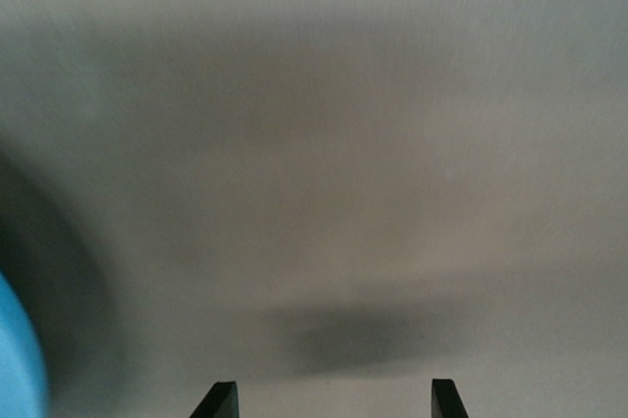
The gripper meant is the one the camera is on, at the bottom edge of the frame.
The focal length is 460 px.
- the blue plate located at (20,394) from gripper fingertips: 10.2 centimetres
